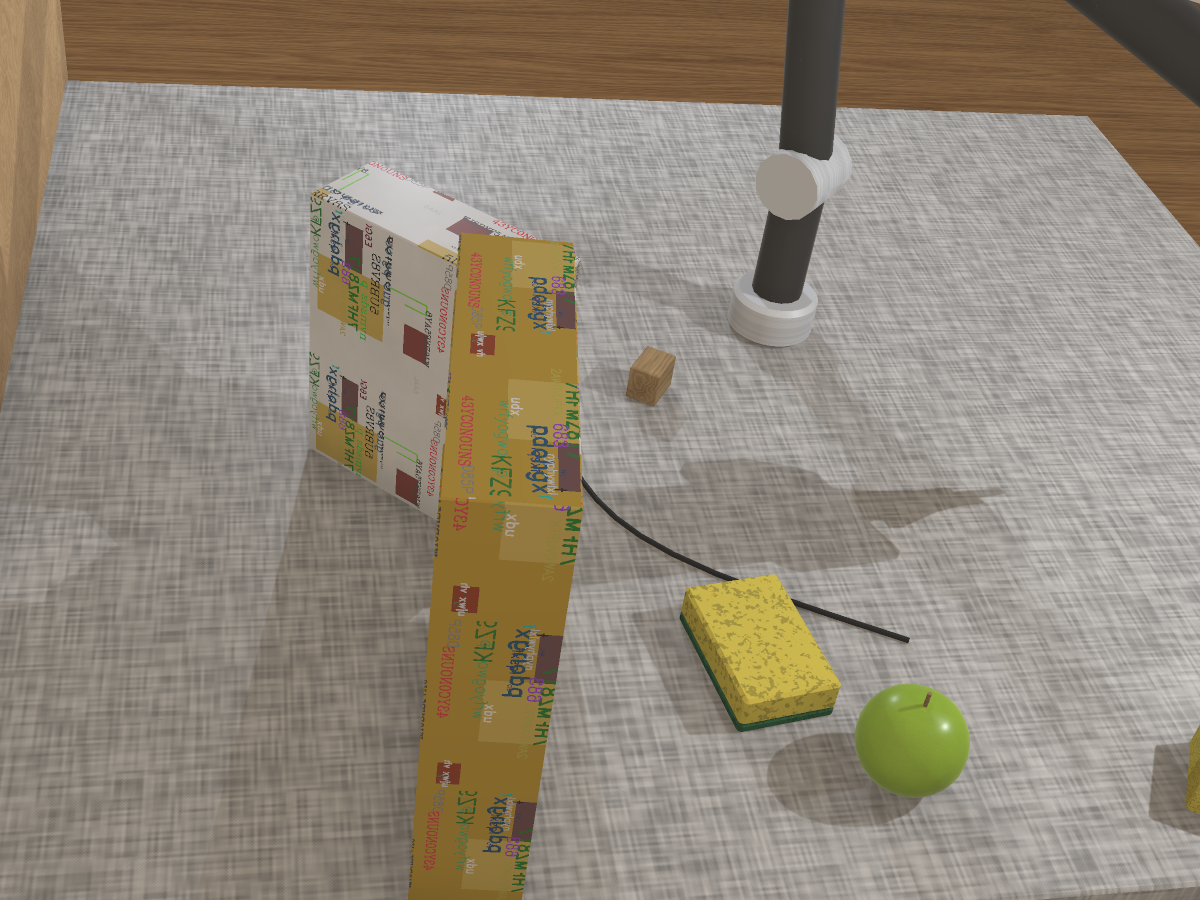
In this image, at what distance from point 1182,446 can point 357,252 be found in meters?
0.66

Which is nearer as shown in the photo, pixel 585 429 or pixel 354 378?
pixel 354 378

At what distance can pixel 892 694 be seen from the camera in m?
0.86

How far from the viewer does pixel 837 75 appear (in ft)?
3.61

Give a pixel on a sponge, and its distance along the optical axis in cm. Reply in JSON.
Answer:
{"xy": [758, 652], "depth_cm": 91.5}

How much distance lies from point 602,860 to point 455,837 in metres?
0.11

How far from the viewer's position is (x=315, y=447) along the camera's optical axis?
104.6 cm

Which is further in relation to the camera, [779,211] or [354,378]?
[779,211]

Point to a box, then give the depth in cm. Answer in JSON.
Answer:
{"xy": [498, 565], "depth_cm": 63.2}

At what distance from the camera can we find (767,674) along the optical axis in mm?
902

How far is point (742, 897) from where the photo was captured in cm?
81.2

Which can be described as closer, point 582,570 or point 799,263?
point 582,570

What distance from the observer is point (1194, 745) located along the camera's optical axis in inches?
36.36

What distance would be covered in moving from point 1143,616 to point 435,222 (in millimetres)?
534

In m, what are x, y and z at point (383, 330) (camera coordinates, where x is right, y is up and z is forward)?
(-0.134, 0.074, 0.947)

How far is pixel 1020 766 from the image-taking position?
2.978 feet

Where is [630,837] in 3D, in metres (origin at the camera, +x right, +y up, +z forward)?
(0.017, -0.211, 0.833)

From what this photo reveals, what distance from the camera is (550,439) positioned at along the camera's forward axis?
0.65 metres

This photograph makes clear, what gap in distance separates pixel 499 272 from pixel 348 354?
265 millimetres
